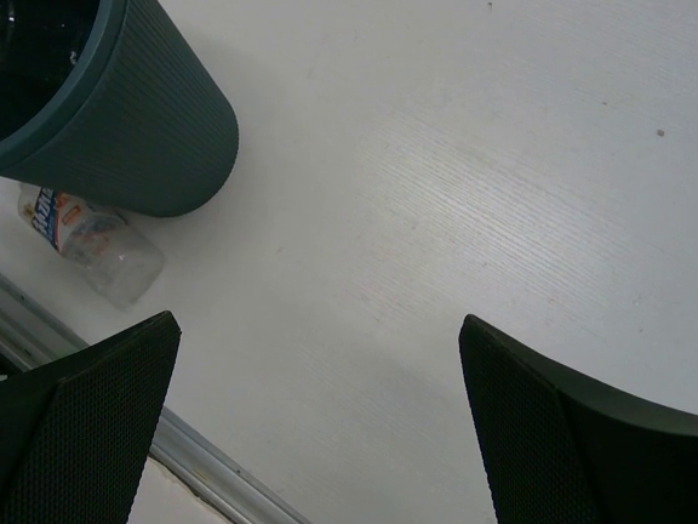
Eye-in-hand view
Between point 85,386 and point 528,314, the one that lies farther from the camera is point 528,314.
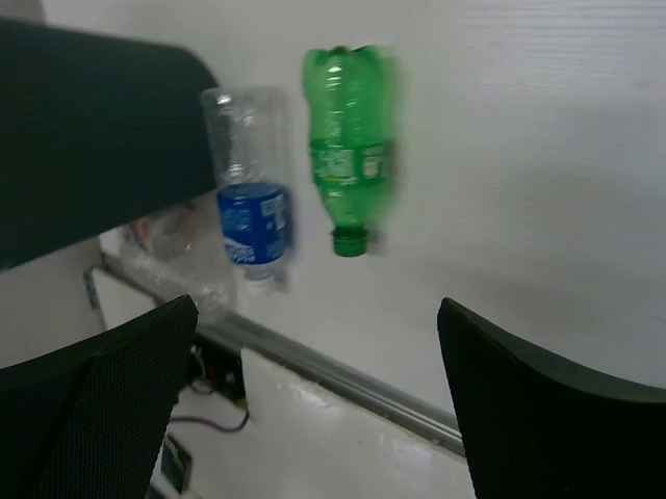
Between point 80,315 and point 440,36, the one that lies farther from the camera is point 80,315.
